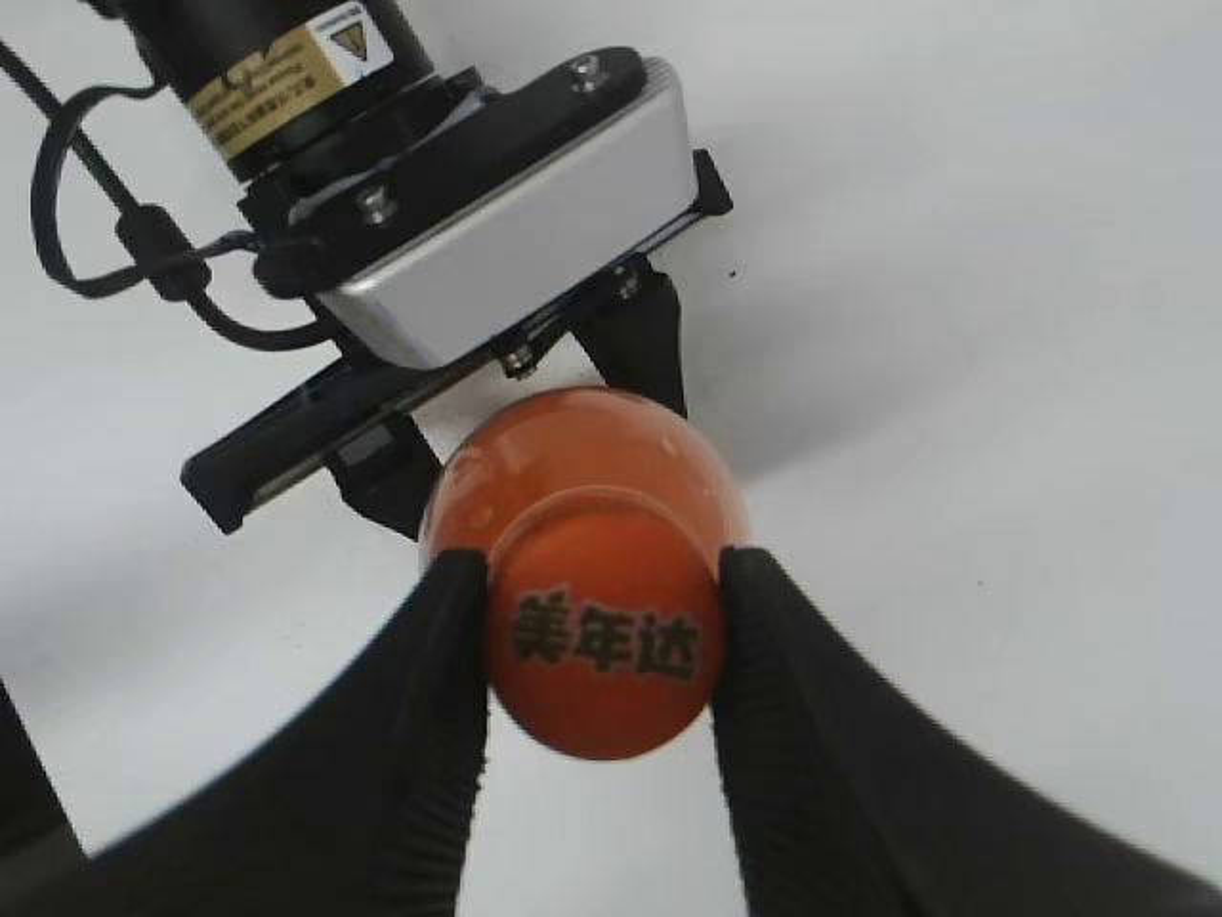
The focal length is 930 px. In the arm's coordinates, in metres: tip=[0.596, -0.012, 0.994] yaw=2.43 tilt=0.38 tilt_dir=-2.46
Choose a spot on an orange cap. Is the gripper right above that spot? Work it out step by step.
Orange cap: pixel (602, 640)
Going straight down, the gripper lands at: (606, 622)
Offset right in the picture: about -0.002 m
Offset up in the picture: about 0.002 m
Picture right, in the arm's axes = (cos(yaw), sin(yaw)) = (cos(2.43), sin(2.43)) = (-0.757, 0.653)
Picture up, in the arm's axes = (-sin(yaw), cos(yaw)) = (-0.653, -0.757)
Move = offset right * picture right + offset up * picture up = -0.002 * (-0.757, 0.653) + 0.002 * (-0.653, -0.757) = (0.000, -0.003) m
Target = tip + move = (0.596, -0.012) + (0.000, -0.003) = (0.596, -0.015) m
Length of the move = sqrt(0.000^2 + (-0.003)^2) = 0.003 m
Lined up (within 0.02 m)? 0.003 < 0.02, so yes
